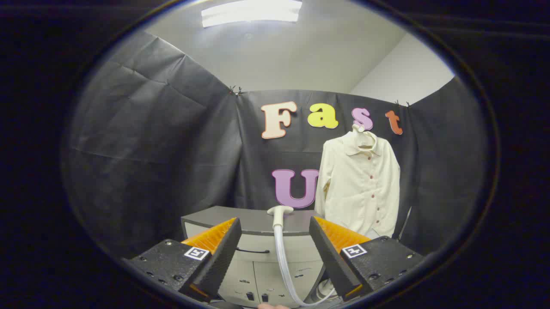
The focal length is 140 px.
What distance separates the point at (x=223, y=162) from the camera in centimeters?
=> 75.7
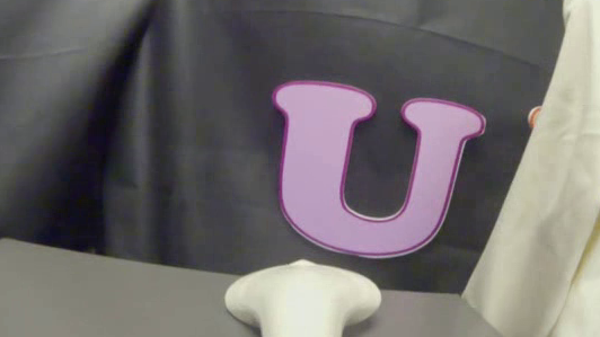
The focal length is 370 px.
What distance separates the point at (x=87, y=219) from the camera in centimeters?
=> 44.8
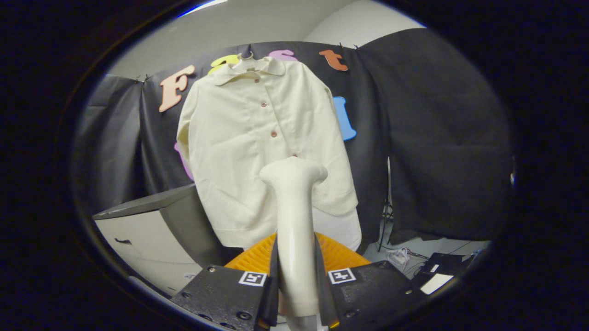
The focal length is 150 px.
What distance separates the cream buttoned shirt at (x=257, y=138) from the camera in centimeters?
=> 35.5
